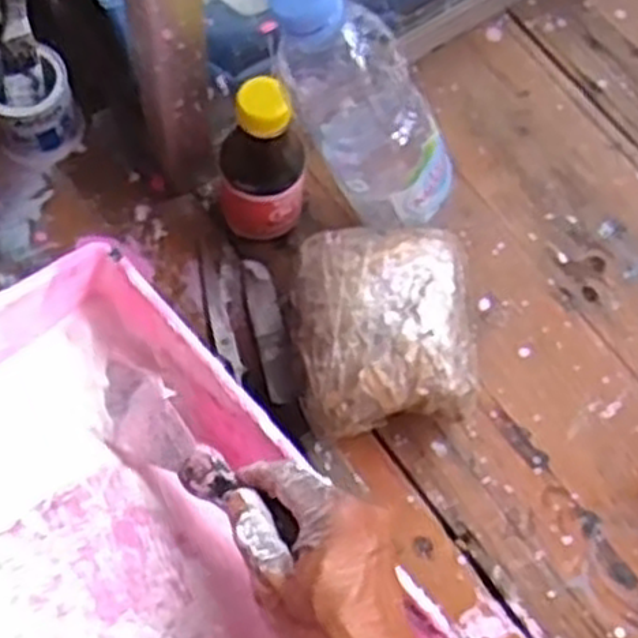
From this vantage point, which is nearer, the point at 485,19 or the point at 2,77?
the point at 2,77

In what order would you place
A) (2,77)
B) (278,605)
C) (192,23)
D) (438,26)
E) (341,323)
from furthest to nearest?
(438,26) > (2,77) > (341,323) > (192,23) > (278,605)

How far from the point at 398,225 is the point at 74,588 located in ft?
0.919

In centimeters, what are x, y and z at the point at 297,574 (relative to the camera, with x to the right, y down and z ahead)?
(-0.9, 11.2, 42.5)

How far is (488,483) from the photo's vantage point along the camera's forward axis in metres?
0.598

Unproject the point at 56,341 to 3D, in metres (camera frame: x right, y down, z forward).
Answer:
(-0.158, 0.014, 0.579)

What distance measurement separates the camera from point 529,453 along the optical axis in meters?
0.605

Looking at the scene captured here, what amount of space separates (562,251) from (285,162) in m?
0.206

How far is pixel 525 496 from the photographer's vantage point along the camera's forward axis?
1.955ft

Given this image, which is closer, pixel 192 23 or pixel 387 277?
pixel 192 23

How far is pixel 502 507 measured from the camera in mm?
594

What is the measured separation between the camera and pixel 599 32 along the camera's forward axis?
0.726 m

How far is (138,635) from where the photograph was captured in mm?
490

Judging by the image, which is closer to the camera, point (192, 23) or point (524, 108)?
point (192, 23)

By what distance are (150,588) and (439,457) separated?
197 mm

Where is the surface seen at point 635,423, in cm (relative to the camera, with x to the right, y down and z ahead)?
(20.0, 6.6, 61.5)

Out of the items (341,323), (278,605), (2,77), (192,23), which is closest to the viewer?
(278,605)

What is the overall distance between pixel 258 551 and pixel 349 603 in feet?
0.171

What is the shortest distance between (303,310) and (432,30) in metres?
0.249

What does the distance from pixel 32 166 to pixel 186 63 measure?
182mm

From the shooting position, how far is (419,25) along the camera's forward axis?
2.141 feet

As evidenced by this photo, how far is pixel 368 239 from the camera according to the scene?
57.1cm

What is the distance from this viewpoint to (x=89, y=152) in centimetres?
66.2
